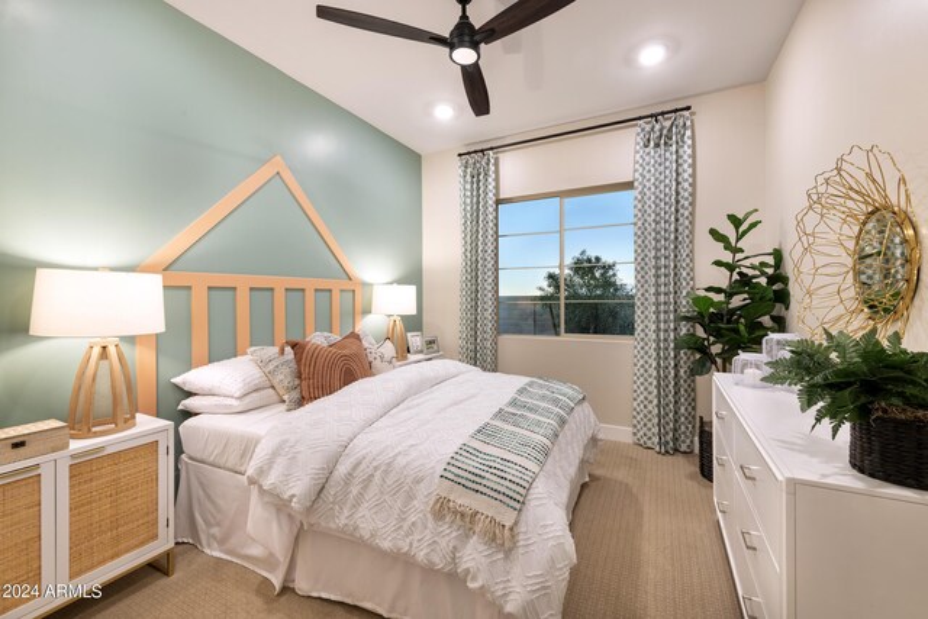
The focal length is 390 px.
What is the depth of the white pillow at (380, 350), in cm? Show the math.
Opposite edges: (364, 330), (378, 374)
True size ≈ 33.3 cm
Apparent size = √((378 - 364)² + (374 - 330)²) = 46 px
Distance = focal length × true size / apparent size = 390 × 33.3 / 46 = 282.3 cm
